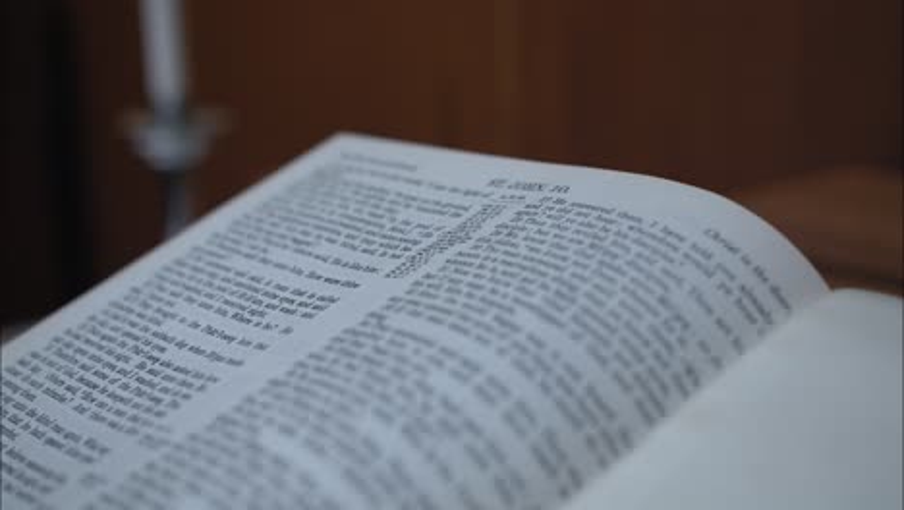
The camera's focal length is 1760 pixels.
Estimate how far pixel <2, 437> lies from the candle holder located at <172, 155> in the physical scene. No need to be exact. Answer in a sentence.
The distance is about 54 cm.

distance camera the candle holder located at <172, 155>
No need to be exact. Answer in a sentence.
The candle holder located at <172, 155> sits about 133 cm away.

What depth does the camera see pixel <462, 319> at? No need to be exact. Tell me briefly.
Depth: 78 cm.

